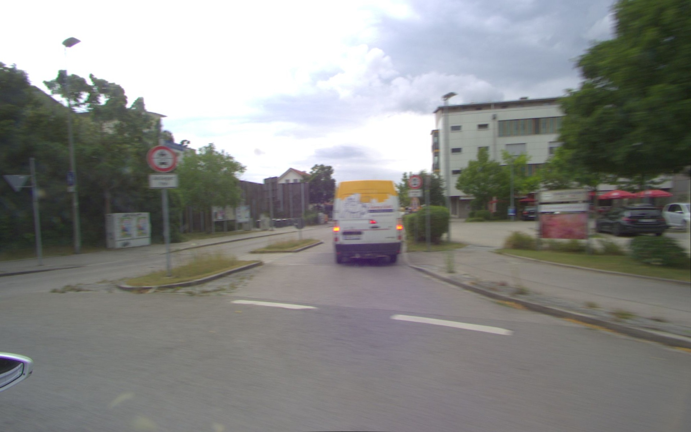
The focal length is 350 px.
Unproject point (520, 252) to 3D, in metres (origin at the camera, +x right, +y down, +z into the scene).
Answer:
(5.34, 0.87, 10.80)

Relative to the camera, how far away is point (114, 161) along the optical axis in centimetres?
1588

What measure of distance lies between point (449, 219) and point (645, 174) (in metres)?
6.85

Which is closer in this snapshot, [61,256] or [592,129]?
[592,129]

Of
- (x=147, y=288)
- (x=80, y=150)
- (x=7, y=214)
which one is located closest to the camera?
(x=147, y=288)

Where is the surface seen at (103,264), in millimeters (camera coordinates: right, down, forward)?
(-8231, 1363, 12009)

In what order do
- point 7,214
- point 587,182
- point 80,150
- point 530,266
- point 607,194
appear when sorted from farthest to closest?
point 607,194, point 587,182, point 80,150, point 7,214, point 530,266

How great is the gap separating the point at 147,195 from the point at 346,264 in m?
13.6

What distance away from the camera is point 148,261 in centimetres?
1238

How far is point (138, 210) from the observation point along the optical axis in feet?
60.6

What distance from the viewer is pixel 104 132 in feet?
56.1

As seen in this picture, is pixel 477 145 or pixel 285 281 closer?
pixel 285 281

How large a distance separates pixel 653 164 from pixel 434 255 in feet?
19.9

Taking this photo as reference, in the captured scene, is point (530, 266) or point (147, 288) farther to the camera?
point (530, 266)

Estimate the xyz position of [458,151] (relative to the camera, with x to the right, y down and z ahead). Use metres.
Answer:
(16.58, -10.13, 51.89)

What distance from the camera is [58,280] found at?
346 inches

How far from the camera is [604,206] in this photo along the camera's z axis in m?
46.5

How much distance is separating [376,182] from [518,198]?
3510 centimetres

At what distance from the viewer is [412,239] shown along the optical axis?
1611 centimetres

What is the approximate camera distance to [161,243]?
61.1 feet

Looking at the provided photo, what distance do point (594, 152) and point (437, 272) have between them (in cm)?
501

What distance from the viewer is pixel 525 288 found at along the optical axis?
6092mm

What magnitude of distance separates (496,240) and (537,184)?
24992mm
